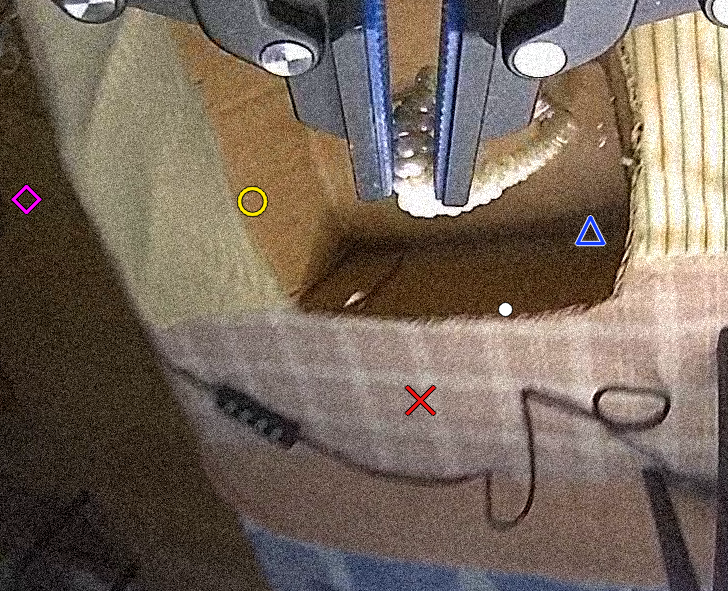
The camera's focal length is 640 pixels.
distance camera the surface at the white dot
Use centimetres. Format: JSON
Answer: {"value_cm": 26.5}
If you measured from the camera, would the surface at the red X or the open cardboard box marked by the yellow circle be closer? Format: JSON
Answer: {"value": "open cardboard box marked by the yellow circle"}
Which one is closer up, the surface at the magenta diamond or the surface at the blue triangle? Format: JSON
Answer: {"value": "surface at the blue triangle"}
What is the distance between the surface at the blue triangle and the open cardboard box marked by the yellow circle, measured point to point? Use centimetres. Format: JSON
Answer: {"value_cm": 15.9}
